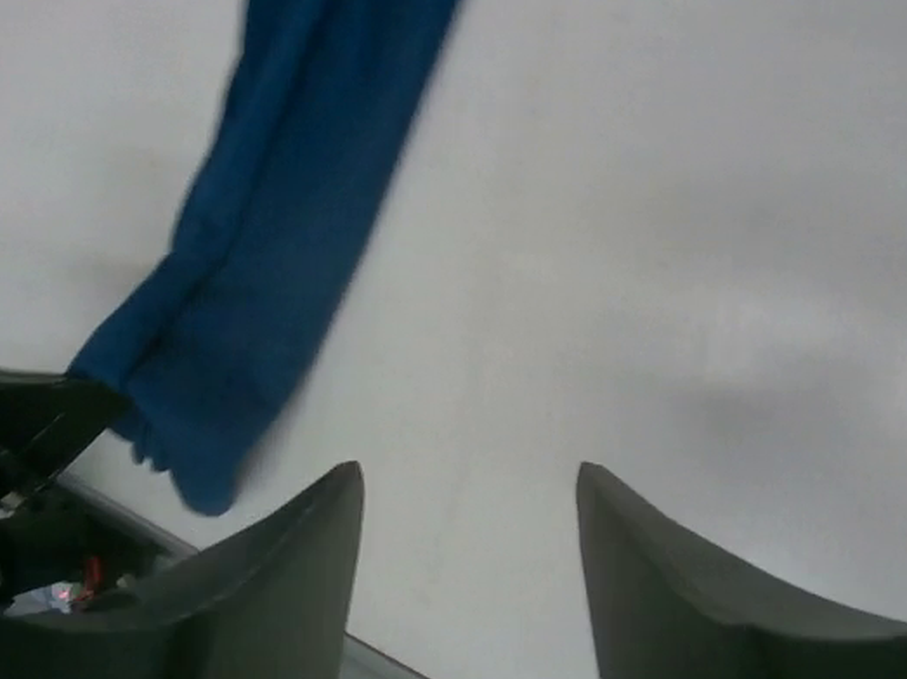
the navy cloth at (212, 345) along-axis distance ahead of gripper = 241 millimetres
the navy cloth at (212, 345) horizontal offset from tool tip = 175 millimetres to the left
